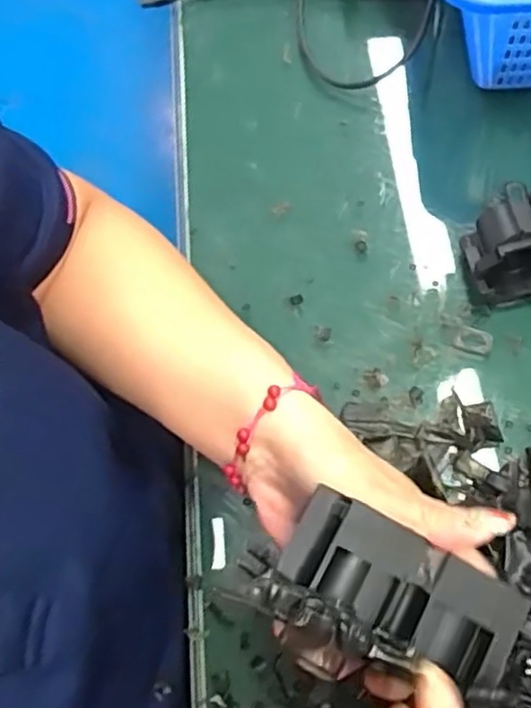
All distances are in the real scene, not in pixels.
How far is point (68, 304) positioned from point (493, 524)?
243 mm

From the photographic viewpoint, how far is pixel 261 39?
1.842 ft

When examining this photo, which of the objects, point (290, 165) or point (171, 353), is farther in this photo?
point (290, 165)

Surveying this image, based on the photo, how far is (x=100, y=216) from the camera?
1.345ft

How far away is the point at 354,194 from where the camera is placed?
1.566ft

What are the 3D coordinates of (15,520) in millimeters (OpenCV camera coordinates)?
(-91, 63, 293)

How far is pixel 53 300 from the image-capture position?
1.243ft

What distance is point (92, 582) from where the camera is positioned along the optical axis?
31.0 centimetres

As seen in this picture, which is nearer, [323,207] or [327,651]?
[327,651]

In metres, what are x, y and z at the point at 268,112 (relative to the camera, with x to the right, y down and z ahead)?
(0.006, -0.186, 0.519)

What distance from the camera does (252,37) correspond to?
0.56m

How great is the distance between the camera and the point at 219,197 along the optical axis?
1.626ft

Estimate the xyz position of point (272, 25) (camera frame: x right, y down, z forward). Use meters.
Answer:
(0.009, -0.275, 0.561)

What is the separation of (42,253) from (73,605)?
6.72 inches

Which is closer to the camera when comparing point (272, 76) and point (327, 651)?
point (327, 651)

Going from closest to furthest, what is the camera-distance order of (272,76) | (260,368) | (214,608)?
(260,368), (214,608), (272,76)

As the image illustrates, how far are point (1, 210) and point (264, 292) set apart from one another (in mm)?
170

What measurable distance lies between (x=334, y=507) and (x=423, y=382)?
16.9cm

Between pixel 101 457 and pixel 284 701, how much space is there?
0.523ft

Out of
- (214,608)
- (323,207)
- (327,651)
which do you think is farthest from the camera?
(323,207)

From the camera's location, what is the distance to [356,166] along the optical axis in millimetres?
487

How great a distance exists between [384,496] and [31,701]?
151 millimetres

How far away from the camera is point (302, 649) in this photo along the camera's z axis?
254mm
